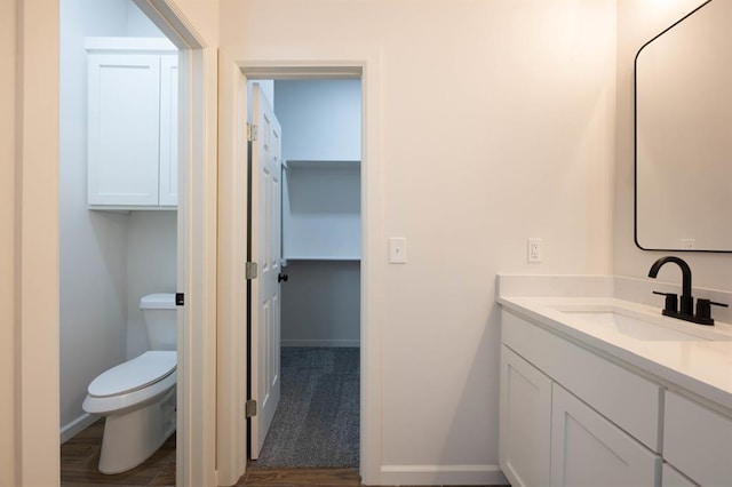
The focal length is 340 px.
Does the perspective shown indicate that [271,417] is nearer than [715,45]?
No

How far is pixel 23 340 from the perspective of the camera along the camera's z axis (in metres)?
0.70

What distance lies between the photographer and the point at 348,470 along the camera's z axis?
5.58ft

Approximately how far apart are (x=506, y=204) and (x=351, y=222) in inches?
82.1

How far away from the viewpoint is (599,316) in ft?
4.71

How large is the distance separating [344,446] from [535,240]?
58.9 inches

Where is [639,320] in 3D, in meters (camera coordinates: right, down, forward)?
(1.04, 0.29, 1.30)

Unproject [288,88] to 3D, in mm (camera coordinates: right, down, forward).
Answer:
(-774, -1553, 3416)

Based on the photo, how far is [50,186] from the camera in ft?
2.48

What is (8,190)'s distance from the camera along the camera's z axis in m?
0.68

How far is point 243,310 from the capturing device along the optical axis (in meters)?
1.62

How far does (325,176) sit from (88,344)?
91.5 inches

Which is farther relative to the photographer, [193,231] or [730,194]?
[193,231]

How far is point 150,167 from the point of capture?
1.99m

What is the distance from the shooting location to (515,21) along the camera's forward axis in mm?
1579

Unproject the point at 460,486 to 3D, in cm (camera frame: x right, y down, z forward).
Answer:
(44, 113, 159)

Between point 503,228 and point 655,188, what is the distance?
1.95 feet

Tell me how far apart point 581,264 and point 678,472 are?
1.05m

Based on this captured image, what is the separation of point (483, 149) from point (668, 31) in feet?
2.57

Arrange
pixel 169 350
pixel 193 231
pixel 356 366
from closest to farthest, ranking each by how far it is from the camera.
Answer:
pixel 193 231 → pixel 169 350 → pixel 356 366

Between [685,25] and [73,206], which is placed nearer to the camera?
[685,25]

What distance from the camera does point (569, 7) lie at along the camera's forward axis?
1586 millimetres

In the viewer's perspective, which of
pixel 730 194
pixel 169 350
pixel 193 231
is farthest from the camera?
pixel 169 350
